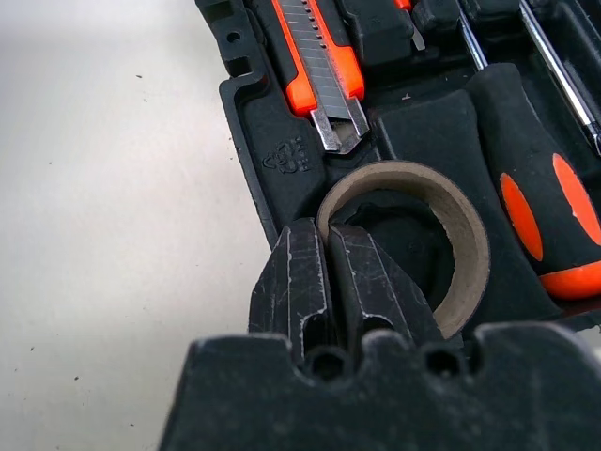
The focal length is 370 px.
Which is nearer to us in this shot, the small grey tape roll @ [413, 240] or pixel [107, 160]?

The small grey tape roll @ [413, 240].

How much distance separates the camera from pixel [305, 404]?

Around 51 millimetres.

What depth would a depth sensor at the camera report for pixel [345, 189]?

Around 119 millimetres.

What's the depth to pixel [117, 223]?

Around 149 millimetres.

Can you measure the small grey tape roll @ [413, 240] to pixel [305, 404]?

Around 89 millimetres.

